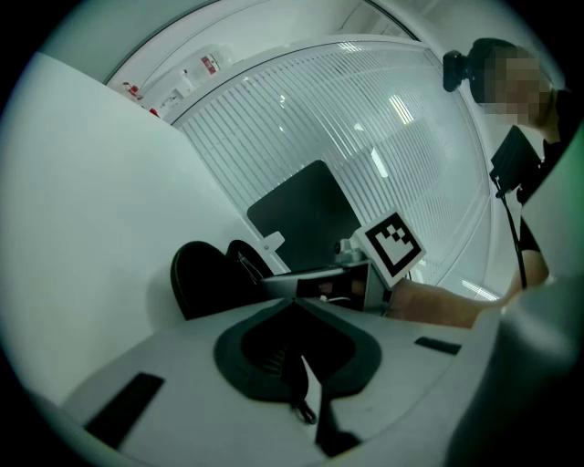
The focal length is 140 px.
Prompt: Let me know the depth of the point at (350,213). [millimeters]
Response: About 313mm

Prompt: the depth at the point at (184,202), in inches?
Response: About 6.1in

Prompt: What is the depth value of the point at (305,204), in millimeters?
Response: About 312mm

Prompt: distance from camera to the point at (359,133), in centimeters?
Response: About 31.7cm

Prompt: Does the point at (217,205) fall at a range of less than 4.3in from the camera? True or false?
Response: False

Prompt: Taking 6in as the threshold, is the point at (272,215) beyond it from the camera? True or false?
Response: True

